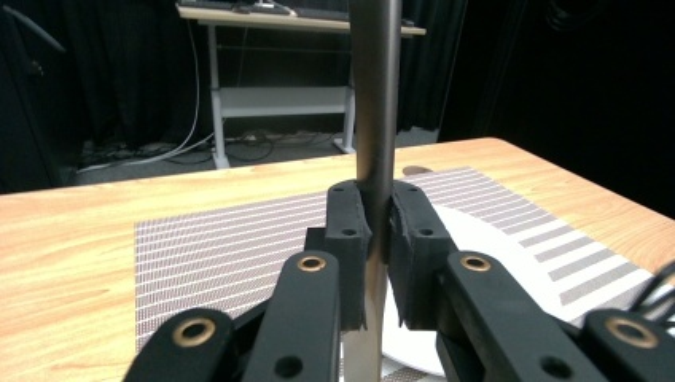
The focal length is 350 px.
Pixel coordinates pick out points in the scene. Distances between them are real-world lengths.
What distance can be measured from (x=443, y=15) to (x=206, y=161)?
1.725 metres

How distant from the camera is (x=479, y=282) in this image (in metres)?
0.065

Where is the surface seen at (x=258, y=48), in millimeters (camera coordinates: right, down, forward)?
(-411, -741, 1783)

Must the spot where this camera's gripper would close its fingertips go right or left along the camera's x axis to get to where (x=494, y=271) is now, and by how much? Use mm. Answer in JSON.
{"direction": "right", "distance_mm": 21}

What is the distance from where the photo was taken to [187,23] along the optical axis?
166.1cm

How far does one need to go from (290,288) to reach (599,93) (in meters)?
1.424

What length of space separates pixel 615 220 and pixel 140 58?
191.0 cm

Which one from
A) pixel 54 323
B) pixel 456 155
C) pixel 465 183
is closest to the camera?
pixel 54 323

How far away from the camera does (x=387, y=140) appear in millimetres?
91

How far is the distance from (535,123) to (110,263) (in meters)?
1.468

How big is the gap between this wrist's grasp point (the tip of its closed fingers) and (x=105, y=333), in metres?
0.223

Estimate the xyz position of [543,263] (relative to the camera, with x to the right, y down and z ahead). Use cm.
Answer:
(20.4, 7.1, 34.2)

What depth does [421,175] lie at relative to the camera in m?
0.482

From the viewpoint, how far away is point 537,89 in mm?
1329

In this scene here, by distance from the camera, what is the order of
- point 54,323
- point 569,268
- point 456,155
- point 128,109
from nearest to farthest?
point 54,323 → point 569,268 → point 456,155 → point 128,109

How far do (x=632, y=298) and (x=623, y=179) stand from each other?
3.319 ft

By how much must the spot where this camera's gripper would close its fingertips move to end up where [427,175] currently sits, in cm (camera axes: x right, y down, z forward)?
(11.6, -2.9, 37.1)

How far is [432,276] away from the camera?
78mm

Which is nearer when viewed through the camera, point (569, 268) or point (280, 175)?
point (569, 268)

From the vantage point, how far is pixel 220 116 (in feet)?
5.504

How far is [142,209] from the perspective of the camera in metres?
0.356

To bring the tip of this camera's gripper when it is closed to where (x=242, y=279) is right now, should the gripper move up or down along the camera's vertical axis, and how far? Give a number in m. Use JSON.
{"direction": "down", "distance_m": 0.065}

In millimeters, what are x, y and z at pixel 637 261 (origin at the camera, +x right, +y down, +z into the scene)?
(313, 74, 359)

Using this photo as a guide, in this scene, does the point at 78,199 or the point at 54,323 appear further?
the point at 78,199

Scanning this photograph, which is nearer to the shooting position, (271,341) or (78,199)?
(271,341)

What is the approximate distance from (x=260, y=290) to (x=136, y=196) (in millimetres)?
198

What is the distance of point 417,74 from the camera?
2.327 meters
